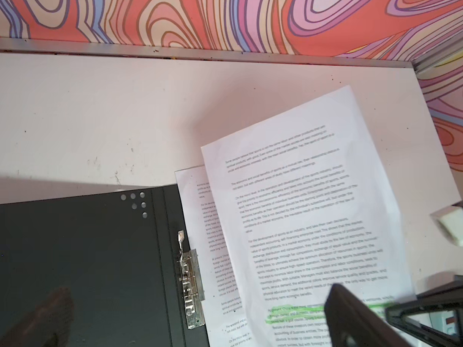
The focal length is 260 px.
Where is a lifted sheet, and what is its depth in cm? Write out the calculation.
Pixel: (301, 210)
Edge pixels: (230, 259), (401, 218)
Apparent size = √((401 - 230)² + (259 - 218)²) = 176 px
True size ≈ 20.2 cm
Distance from the camera = focal length · true size / apparent size = 260 · 20.2 / 176 = 29.8 cm
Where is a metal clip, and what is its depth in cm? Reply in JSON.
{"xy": [191, 286], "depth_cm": 39.1}
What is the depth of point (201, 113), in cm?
47.9
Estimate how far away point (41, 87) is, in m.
0.409
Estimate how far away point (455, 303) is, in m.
0.252
